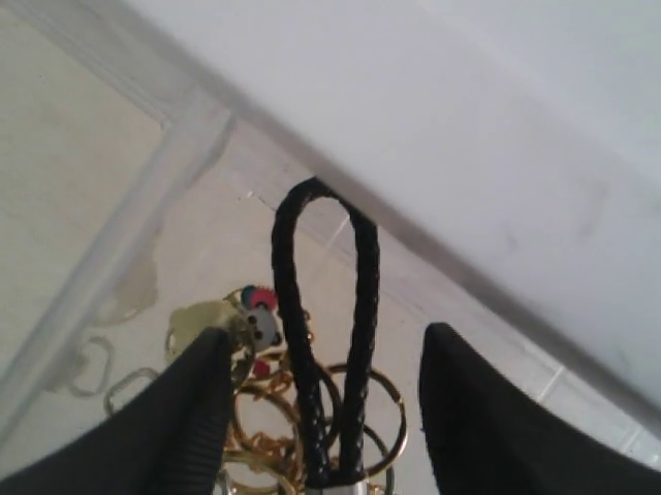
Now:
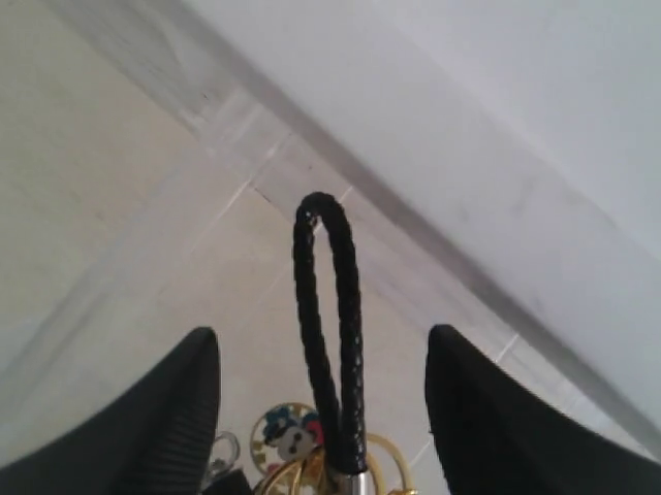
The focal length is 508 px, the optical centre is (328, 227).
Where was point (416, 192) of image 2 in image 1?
[434, 211]
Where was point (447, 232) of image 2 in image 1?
[483, 266]
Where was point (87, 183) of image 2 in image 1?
[85, 207]
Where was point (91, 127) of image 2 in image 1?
[86, 148]
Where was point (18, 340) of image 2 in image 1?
[24, 379]
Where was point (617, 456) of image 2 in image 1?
on the gripper
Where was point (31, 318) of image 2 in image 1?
[36, 354]
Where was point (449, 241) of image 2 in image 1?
[487, 279]
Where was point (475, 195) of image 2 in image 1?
[519, 210]
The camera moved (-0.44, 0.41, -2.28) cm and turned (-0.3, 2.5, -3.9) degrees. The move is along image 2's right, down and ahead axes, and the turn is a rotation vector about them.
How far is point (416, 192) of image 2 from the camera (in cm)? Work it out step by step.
Same point in image 1: (434, 211)
Lens distortion: small
Without the rotation = (434, 211) rotated by (0.3, -2.5, 3.9) degrees = (412, 215)
Disparity in y = 215 − 192 = 23 px
Pixels from centre = 215 − 227 = -12 px
Depth = (focal length × move down − pixels from centre × move ahead) / disparity = (508 × 0.41 − (-12) × (-2.28)) / 23 = (208.28 − 27.36) / 23 = 180.92 / 23 = 7.9 cm
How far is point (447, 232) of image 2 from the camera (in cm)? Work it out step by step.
Same point in image 1: (483, 266)
Lens distortion: small
Without the rotation = (483, 266) rotated by (0.3, -2.5, 3.9) degrees = (456, 272)
Disparity in y = 272 − 232 = 40 px
Pixels from centre = 272 − 227 = 45 px
Depth = (focal length × move down − pixels from centre × move ahead) / disparity = (508 × 0.41 − 45 × (-2.28)) / 40 = (208.28 − (-102.6)) / 40 = 310.88 / 40 = 7.8 cm
